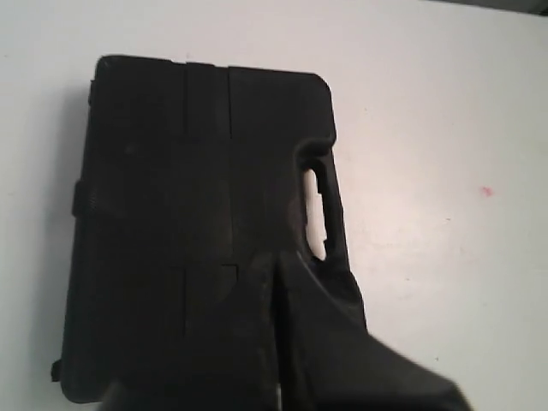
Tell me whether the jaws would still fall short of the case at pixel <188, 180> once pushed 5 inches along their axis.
Yes.
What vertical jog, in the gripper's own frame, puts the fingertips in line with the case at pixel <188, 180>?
1.4 inches down.
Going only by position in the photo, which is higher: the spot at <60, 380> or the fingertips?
The fingertips.
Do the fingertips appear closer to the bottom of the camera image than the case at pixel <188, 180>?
Yes.
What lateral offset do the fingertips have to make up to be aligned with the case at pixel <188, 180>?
2.6 inches left.
